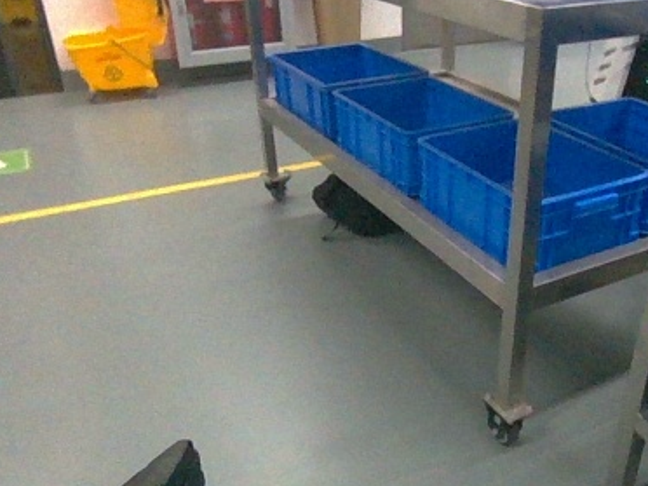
Question: What distance separates the surface at <333, 98> from the surface at <411, 162>, in meters?
Answer: 0.45 meters.

Question: Relative to the surface at <479, 229>, how far back does the surface at <411, 162> sit, in meters?
Answer: 0.22 meters.

Question: please estimate depth for the surface at <532, 422>
(Unit: meters)
Answer: 1.51 meters.

Question: Determine whether the surface at <333, 98> is positioned at a distance of less than 4 meters from the camera. Return a boolean.
Answer: True

Question: Estimate the depth separation of the surface at <331, 79> relative to the surface at <593, 230>. (Unit: meters)
Answer: 1.09 meters.

Question: How far does the camera sit from the surface at <481, 469>, in meters?
Answer: 1.40 meters.

